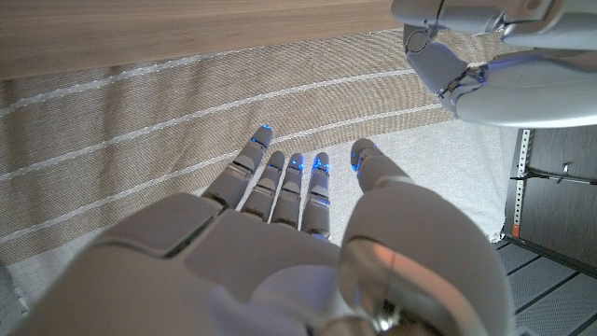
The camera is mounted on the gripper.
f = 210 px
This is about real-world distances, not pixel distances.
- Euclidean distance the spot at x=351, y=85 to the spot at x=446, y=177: 490 mm
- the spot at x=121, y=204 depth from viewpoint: 495 mm
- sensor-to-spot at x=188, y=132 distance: 500 mm
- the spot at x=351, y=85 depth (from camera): 588 mm
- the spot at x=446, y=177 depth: 762 mm
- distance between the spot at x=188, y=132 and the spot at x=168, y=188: 139 mm
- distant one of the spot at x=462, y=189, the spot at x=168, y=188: the spot at x=462, y=189
